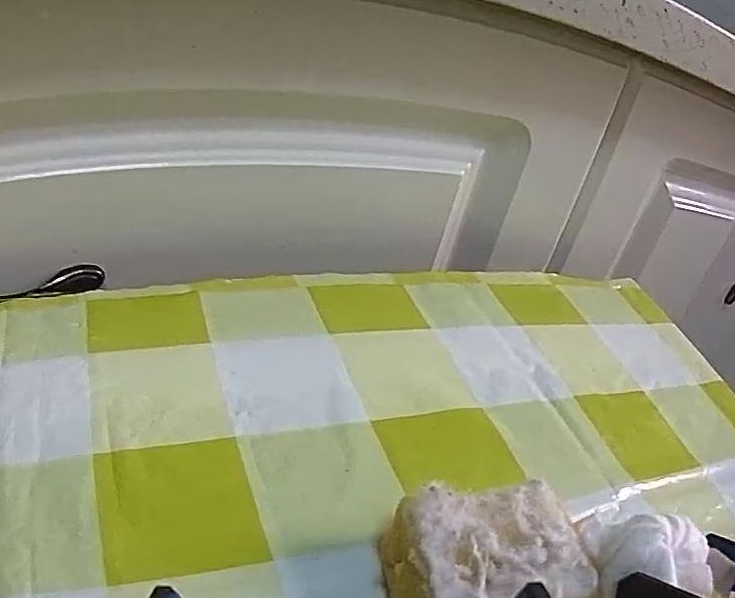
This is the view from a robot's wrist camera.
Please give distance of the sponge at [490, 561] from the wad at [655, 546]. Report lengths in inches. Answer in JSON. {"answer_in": 2.3}
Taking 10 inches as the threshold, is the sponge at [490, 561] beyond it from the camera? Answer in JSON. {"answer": false}
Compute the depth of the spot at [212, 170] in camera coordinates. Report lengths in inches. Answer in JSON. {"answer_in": 12.1}
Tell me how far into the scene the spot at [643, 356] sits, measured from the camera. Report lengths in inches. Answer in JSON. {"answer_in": 13.9}
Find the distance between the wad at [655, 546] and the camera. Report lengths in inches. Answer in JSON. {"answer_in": 6.9}
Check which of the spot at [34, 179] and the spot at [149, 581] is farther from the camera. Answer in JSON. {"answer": "spot at [34, 179]"}
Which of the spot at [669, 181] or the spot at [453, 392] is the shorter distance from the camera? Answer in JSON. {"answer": "spot at [453, 392]"}
